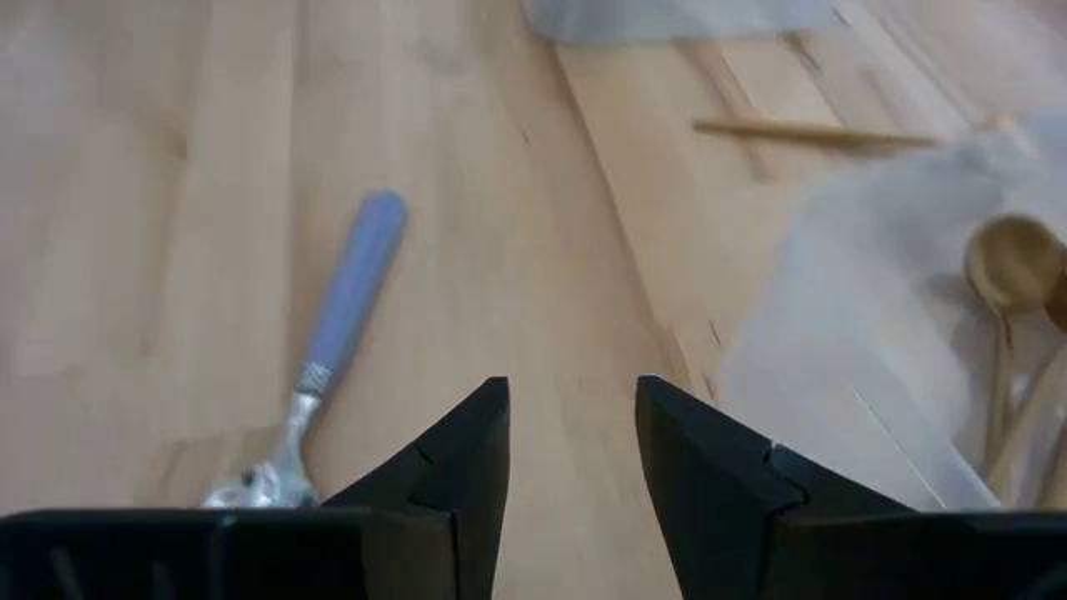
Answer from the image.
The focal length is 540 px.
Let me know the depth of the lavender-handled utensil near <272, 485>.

Estimated at 158mm.

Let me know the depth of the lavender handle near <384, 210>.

Estimated at 224mm.

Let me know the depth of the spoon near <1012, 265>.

Estimated at 210mm.

